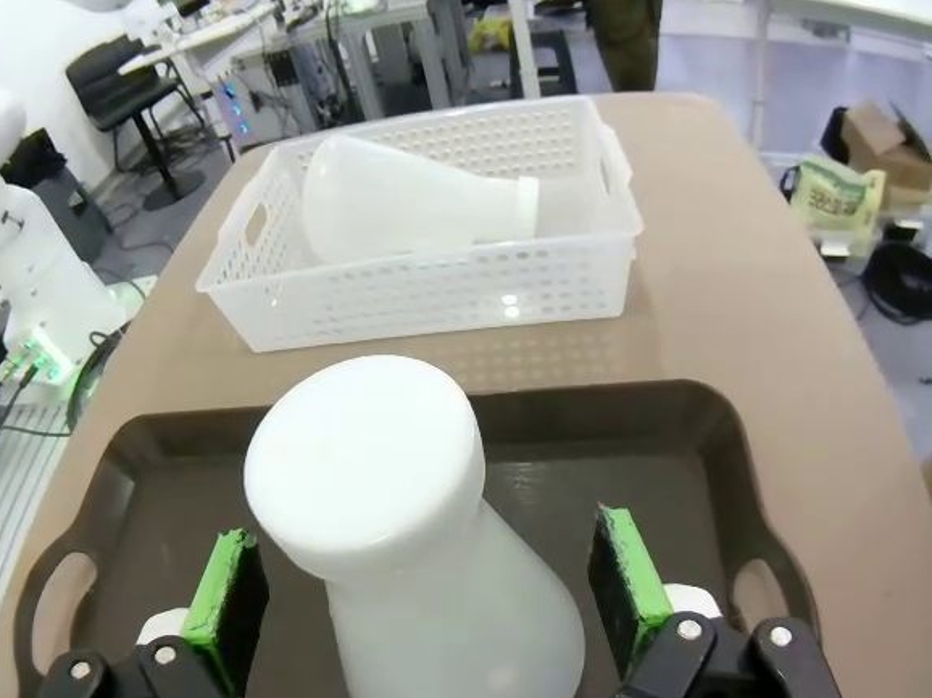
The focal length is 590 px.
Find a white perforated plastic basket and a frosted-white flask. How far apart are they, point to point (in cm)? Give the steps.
White perforated plastic basket: at (281, 297), depth ≈ 36.6 cm
Frosted-white flask: at (374, 199), depth ≈ 40.2 cm
Difference in the image plane ≈ 9.7 cm
Depth difference = 40.2 - 36.6 = 3.6 cm
Total distance = sqrt(difference in the image plane^2 + depth difference^2) = sqrt(9.7^2 + 3.6^2) = 10.3 cm
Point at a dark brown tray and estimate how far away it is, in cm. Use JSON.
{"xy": [658, 450], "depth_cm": 29.2}
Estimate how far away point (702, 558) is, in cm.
25.1
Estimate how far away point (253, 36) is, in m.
2.261
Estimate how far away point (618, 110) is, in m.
0.563
